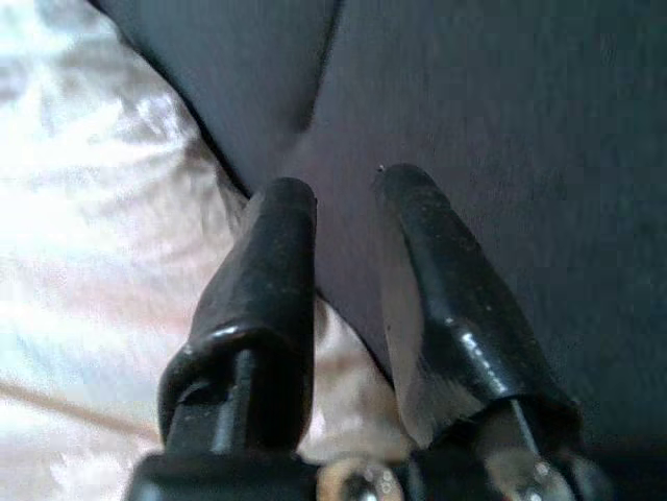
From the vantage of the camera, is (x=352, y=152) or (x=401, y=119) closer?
(x=401, y=119)

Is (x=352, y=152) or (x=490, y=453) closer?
(x=490, y=453)

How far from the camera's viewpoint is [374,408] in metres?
0.257

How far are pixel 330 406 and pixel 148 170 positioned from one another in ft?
0.693

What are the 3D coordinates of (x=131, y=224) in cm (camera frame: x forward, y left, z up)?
(27.7, 13.3, 1.5)

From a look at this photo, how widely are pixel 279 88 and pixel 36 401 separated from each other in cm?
24.0

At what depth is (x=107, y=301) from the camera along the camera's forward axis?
0.244 m

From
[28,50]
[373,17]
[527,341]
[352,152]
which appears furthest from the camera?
[28,50]

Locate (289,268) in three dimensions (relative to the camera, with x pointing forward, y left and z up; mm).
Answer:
(63, 6, -3)

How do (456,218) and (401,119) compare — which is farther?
(401,119)

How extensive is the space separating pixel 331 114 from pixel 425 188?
0.208 m

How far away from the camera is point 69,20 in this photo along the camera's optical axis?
370 millimetres

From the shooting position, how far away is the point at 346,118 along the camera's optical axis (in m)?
0.267

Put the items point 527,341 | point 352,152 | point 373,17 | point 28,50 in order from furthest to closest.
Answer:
1. point 28,50
2. point 352,152
3. point 373,17
4. point 527,341

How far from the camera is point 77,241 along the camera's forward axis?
260 millimetres

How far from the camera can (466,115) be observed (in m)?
0.199

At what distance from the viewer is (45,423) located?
0.676ft

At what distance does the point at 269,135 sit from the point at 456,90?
6.72 inches

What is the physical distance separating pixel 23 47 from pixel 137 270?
0.772 feet

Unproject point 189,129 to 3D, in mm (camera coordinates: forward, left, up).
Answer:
(353, 121, 101)

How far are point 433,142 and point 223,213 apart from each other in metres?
0.163

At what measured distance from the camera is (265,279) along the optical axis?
6.1cm

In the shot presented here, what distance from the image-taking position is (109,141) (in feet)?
1.023
